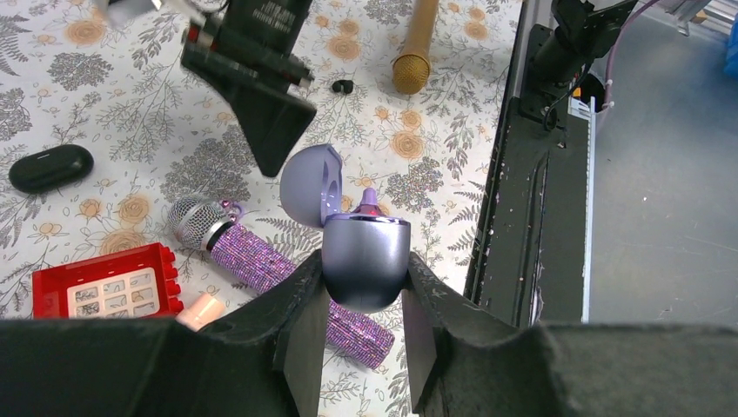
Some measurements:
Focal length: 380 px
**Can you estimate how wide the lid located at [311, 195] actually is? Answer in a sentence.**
I'd say 20 millimeters.

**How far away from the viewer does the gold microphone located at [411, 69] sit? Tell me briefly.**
Approximately 463 millimeters.

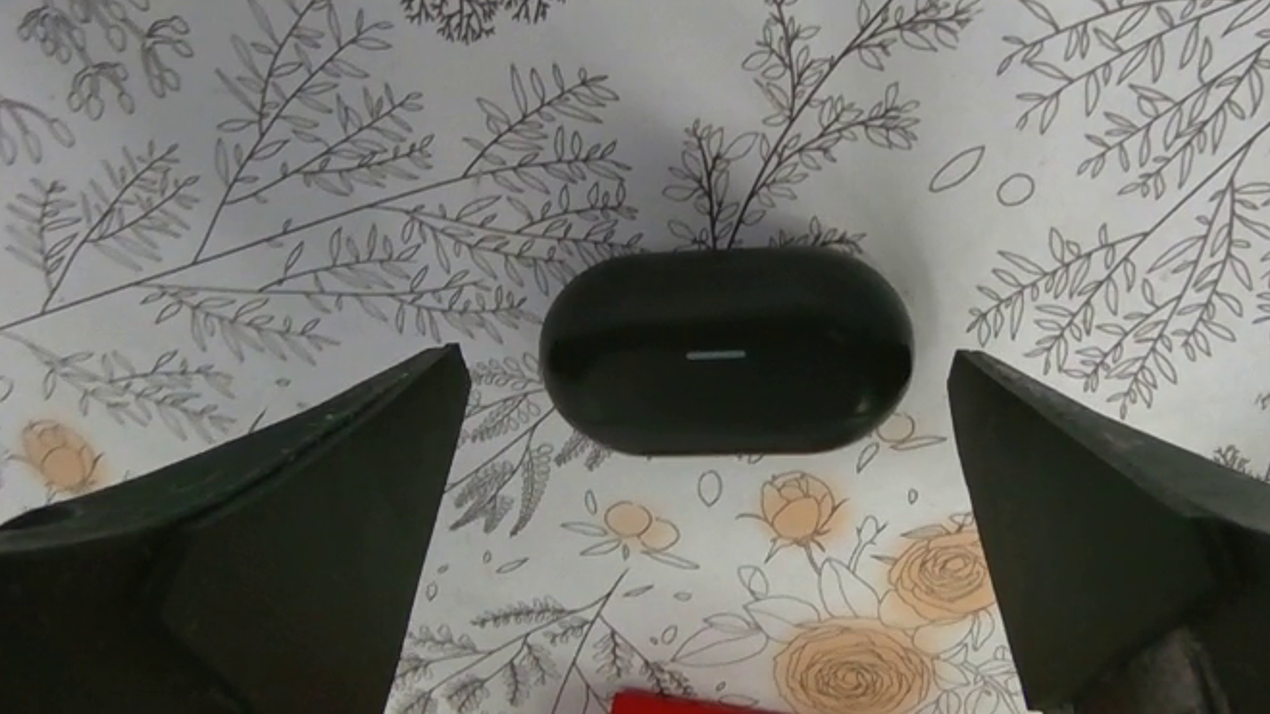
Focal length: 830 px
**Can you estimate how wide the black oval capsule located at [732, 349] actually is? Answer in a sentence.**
I'd say 37 millimeters.

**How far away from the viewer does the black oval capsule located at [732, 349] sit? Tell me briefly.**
Approximately 139 millimeters.

